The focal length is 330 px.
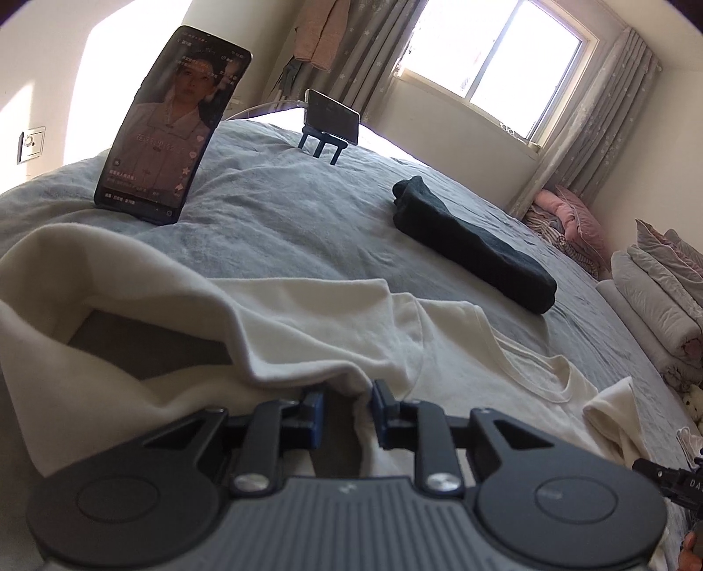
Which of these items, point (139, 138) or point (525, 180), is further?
point (525, 180)

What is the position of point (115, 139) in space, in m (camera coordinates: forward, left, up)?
(0.179, 0.176, 0.129)

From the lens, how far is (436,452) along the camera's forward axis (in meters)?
0.07

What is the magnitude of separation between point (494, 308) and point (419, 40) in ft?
7.87

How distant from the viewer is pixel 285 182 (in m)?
0.36

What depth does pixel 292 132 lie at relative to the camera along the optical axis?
632mm

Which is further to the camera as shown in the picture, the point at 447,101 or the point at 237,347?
the point at 447,101

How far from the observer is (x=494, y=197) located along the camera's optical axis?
226.4cm

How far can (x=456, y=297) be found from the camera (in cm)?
33.3

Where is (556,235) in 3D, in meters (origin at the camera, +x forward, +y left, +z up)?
(1.813, -1.379, 0.490)

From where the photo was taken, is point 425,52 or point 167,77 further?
point 425,52

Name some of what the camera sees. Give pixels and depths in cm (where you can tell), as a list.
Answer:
- grey bed [273,211]: 29.0 cm
- cream T-shirt [307,325]

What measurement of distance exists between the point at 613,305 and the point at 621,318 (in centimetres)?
8.4

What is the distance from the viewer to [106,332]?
12.3cm

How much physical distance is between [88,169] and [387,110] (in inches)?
89.59

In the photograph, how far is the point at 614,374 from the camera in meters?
0.45

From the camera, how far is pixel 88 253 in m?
0.09

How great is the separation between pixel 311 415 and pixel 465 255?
14.69 inches
